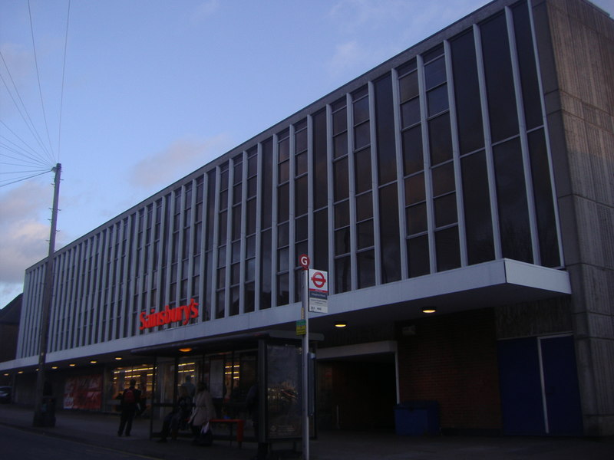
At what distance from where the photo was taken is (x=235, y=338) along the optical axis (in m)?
15.1

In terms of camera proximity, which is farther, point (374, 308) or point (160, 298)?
point (160, 298)

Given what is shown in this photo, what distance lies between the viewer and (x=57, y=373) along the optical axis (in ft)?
152

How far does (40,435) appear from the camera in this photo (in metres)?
21.6

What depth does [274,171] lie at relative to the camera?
1066 inches

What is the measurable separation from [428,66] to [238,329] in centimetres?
1172

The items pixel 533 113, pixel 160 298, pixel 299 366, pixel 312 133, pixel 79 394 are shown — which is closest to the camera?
pixel 299 366

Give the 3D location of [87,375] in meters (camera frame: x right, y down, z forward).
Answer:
(-15.30, 10.16, 41.34)

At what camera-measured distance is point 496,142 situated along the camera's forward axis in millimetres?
17875

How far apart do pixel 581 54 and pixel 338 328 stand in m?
12.1

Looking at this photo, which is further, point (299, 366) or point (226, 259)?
point (226, 259)

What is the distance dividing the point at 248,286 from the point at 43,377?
9.31 m

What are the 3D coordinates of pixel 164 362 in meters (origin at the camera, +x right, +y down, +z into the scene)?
(-5.13, 4.77, 21.31)

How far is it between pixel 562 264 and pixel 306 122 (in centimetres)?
1352

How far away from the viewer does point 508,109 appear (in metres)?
17.8

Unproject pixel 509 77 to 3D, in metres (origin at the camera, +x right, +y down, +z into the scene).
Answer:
(6.15, -4.63, 18.00)

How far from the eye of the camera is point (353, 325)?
68.6 ft

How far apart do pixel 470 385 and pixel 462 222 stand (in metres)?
4.87

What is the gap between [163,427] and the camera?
17.7 meters

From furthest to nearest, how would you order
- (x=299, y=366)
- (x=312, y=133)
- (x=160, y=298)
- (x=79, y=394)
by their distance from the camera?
(x=79, y=394), (x=160, y=298), (x=312, y=133), (x=299, y=366)

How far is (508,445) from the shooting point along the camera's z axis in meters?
14.3

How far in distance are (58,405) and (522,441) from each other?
40588 millimetres

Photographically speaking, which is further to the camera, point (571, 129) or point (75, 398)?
point (75, 398)
